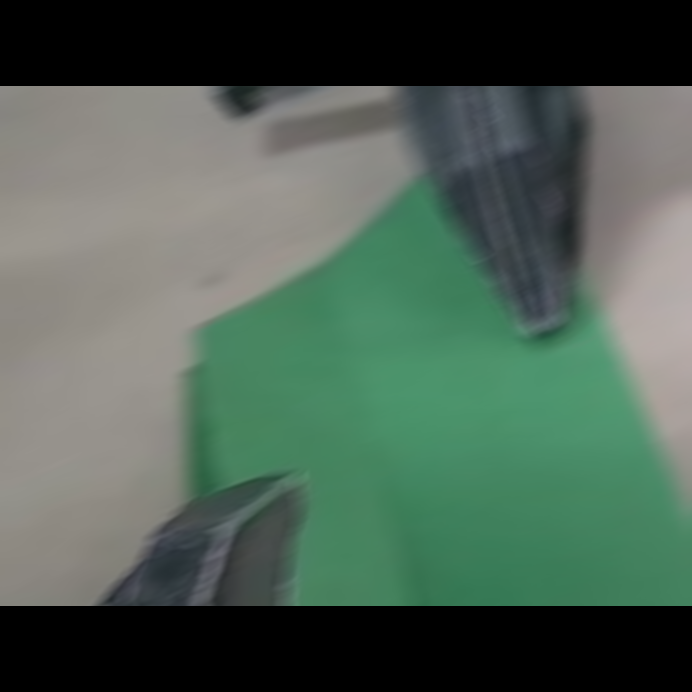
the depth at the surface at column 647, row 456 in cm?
It's about 13.7 cm away.
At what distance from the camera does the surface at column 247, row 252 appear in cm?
19.5 cm, roughly.
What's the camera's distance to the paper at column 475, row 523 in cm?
Around 13.8 cm.
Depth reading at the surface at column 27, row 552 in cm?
Maybe 15.9 cm.
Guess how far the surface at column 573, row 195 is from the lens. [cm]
Somewhere near 16.3 cm.
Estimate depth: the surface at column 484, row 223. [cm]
It's about 16.5 cm away.
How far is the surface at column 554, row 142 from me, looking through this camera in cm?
Estimated at 16.3 cm.
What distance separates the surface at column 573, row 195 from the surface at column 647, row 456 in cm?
5.1 cm or so.
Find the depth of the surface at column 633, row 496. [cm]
Approximately 13.3 cm.
